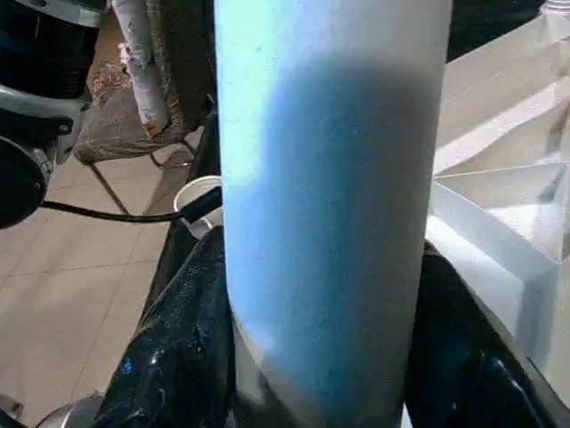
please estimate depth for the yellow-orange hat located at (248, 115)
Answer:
not visible
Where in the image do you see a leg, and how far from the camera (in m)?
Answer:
(330, 205), 0.061 m
